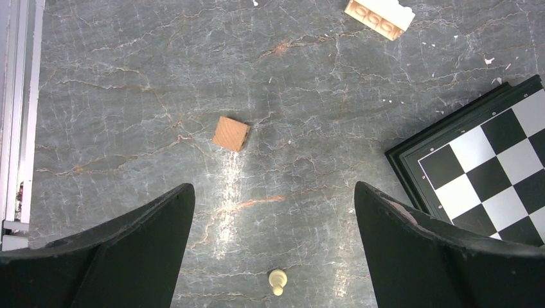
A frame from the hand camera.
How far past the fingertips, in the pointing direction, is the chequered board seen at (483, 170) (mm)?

83 mm

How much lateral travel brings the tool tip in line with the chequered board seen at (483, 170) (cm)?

right: 21.2 cm

